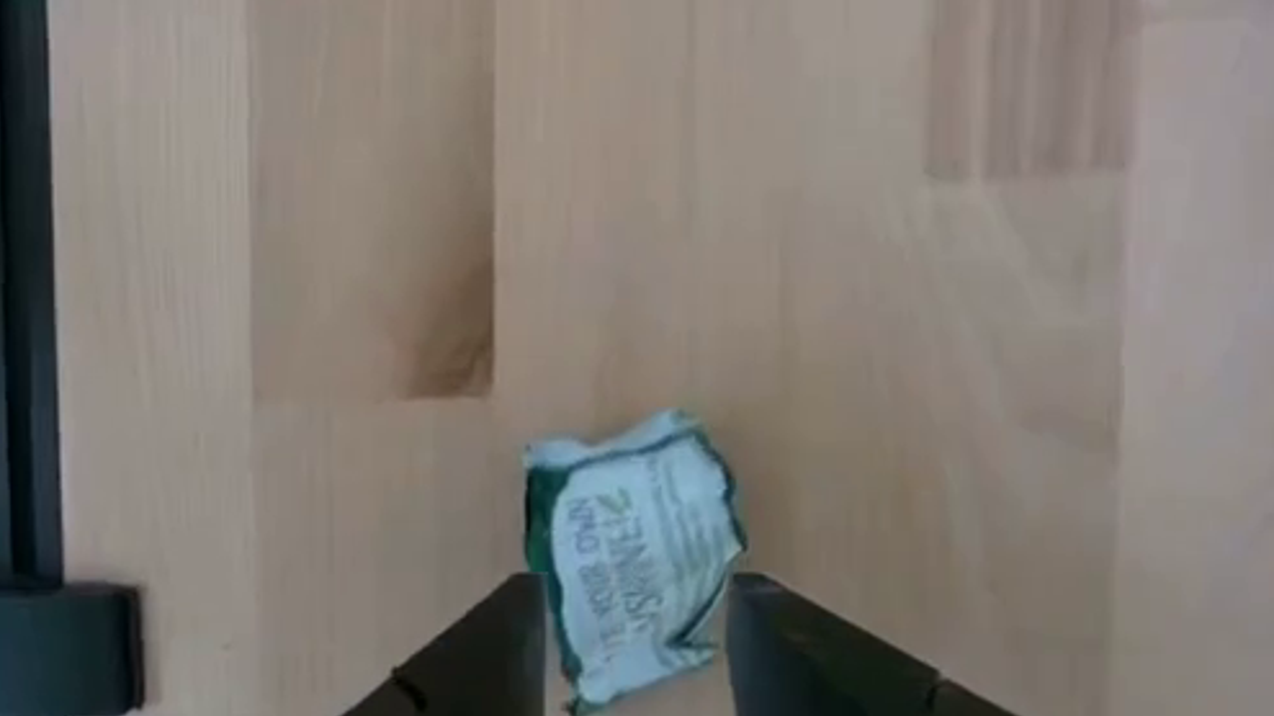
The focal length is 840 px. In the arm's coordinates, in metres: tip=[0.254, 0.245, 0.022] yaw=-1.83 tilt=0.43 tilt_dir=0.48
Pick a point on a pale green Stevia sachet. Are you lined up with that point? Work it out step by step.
Pale green Stevia sachet: at (637, 539)
Going straight down, the gripper lands at: (662, 575)
Error right in the picture ≈ -0.004 m
Error up in the picture ≈ 0.006 m
Picture right, in the arm's axes = (cos(yaw), sin(yaw)) = (cos(-1.83), sin(-1.83)) = (-0.256, -0.967)
Picture up, in the arm's axes = (-sin(yaw), cos(yaw)) = (0.967, -0.256)
Move = error right * picture right + error up * picture up = -0.004 * (-0.256, -0.967) + 0.006 * (0.967, -0.256) = (0.007, 0.002) m
Goal = tip + move = (0.254, 0.245) + (0.007, 0.002) = (0.261, 0.247) m
Length of the move = sqrt(0.007^2 + 0.002^2) = 0.007 m
Lined up (within 0.02 m)? 0.007 < 0.02, so yes
